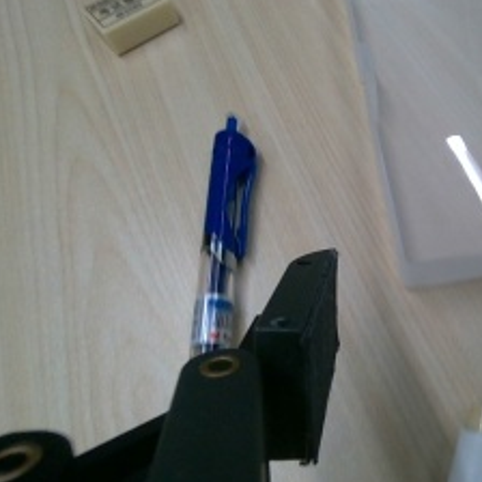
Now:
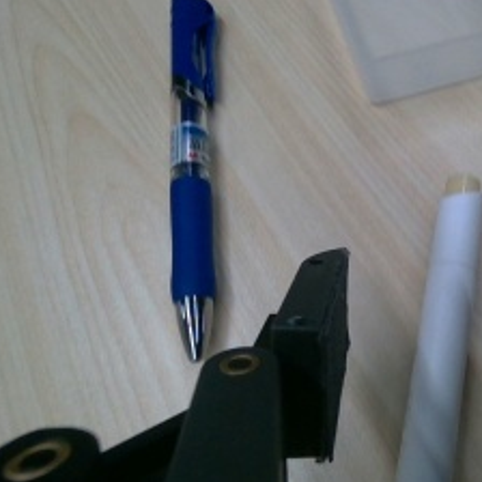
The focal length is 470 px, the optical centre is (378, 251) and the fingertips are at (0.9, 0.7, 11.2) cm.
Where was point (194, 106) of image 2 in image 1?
[223, 271]
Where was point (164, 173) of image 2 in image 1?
[183, 338]
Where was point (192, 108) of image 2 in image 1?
[221, 274]
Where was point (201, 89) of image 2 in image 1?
[232, 250]
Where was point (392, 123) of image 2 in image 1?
[421, 311]
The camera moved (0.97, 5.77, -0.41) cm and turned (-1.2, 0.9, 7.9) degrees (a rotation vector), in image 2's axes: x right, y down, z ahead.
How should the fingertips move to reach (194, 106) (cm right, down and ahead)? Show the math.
Match in image 1: (223, 271)
Lens distortion: small
Corrected for the turn = (223, 271) rotated by (1.2, -0.9, -7.9) degrees = (219, 283)
Shift in y = 283 - 106 = 177 px
Pixels from centre = 283 - 251 = 32 px
Depth = (focal length · move down - pixels from centre · move ahead) / shift = (470 · 5.77 - 32 · (-0.41)) / 177 = (2711.9 - (-13.12)) / 177 = 2725.02 / 177 = 15.4 cm
Right of the camera = (x - centre x) · depth / focal length = (194 - 378) · 15.4 / 470 = -6.0 cm
Down from the camera = (y - centre y) · depth / focal length = (106 - 251) · 15.4 / 470 = -4.8 cm
Offset = (right, down, depth) - fingertips = (-6.0, -4.8, 15.4) - (0.9, 0.7, 11.2) = (-6.9, -5.5, 4.2) cm
Would the fingertips close on that exact spot? no
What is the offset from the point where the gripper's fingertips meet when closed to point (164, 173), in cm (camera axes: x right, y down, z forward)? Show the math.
Match in image 1: (183, 338)
Lens distortion: small
Corrected for the turn = (183, 338) rotated by (1.2, -0.9, -7.9) degrees = (188, 355)
Shift in y = 355 - 173 = 182 px
Pixels from centre = 355 - 251 = 104 px
Depth = (focal length · move down - pixels from centre · move ahead) / shift = (470 · 5.77 - 104 · (-0.41)) / 182 = (2711.9 - (-42.64)) / 182 = 2754.54 / 182 = 15.1 cm
Right of the camera = (x - centre x) · depth / focal length = (164 - 378) · 15.1 / 470 = -6.9 cm
Down from the camera = (y - centre y) · depth / focal length = (173 - 251) · 15.1 / 470 = -2.5 cm
Offset = (right, down, depth) - fingertips = (-6.9, -2.5, 15.1) - (0.9, 0.7, 11.2) = (-7.8, -3.2, 3.9) cm
Would the fingertips close on that exact spot? no
